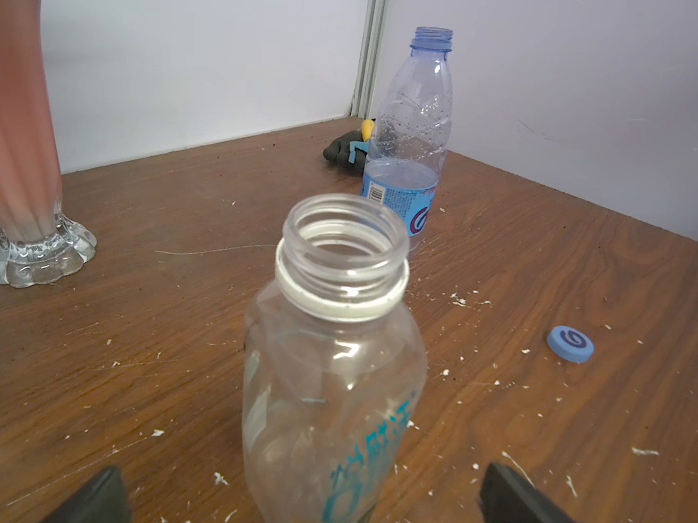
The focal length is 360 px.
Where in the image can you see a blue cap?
[570, 345]

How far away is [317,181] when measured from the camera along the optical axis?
20.70 inches

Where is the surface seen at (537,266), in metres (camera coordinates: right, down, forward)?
(0.206, 0.006, 0.433)

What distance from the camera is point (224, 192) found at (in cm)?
45.7

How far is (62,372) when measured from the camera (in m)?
0.220

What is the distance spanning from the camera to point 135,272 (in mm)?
312

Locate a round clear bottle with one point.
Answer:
[334,367]

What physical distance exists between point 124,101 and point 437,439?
556mm

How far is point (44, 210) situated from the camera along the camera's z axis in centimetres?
27.2

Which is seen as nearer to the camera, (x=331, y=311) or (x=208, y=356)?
(x=331, y=311)

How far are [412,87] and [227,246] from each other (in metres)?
0.224

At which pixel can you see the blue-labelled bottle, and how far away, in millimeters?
(406, 143), 317 millimeters

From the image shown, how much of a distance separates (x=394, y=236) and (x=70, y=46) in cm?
52.9

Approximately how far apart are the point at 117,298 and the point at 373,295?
0.275 m

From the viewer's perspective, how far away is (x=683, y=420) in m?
0.294

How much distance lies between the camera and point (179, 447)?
0.199 metres

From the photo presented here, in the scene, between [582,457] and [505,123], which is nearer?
[582,457]

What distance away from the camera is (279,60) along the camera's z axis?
64.1cm

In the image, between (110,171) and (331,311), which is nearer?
(331,311)

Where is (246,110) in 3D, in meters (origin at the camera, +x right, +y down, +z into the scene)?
(-0.190, -0.256, 0.636)
